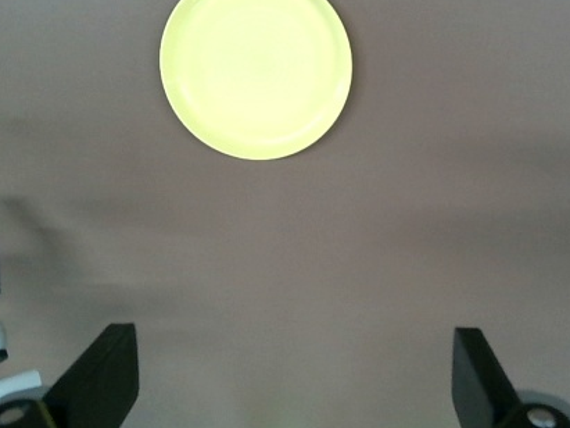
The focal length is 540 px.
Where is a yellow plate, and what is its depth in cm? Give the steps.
Location: (254, 45)
Edge pixels: (160, 63), (351, 63)
Size in pixels = 351 - 160 = 191 px
Actual size ~ 18.7 cm
Depth = focal length * actual size / size in pixels = 540 * 18.7 / 191 = 52.9 cm
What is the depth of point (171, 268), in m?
0.588
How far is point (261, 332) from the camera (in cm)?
60.4
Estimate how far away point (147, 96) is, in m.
0.545
